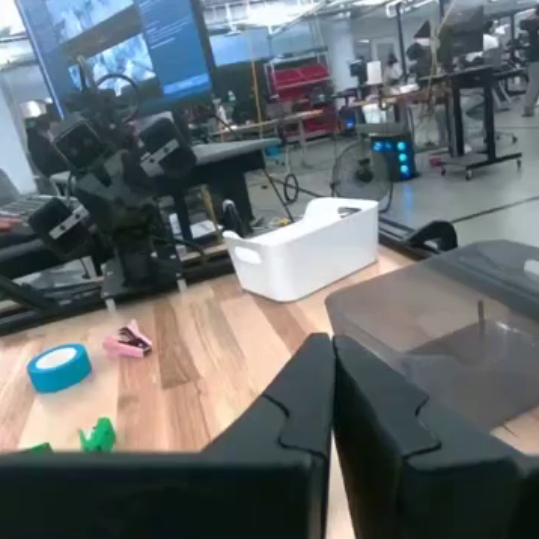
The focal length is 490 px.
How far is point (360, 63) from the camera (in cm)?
450.2
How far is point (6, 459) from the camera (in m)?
0.035
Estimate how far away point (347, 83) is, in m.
4.540
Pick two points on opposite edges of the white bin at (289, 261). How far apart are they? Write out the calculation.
Actual size ≈ 20.1 cm
Edge pixels: (238, 274), (376, 223)
Size in the image = √((376 − 238)² + (274 − 223)²) = 147 px
